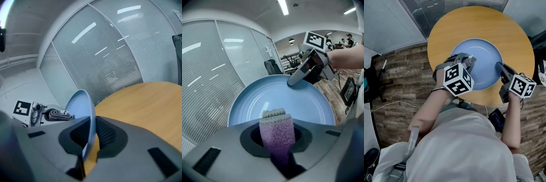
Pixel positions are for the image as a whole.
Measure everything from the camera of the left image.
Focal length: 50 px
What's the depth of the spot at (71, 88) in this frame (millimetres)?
1206 mm from the camera.

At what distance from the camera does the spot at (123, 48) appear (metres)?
I'd say 0.551 m.

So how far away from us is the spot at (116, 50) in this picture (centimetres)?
It's 59.7 cm away.

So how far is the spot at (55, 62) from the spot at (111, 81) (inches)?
Estimated: 50.6 in.

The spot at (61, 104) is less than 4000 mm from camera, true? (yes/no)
Yes.

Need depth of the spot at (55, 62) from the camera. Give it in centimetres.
Around 108.6 cm.

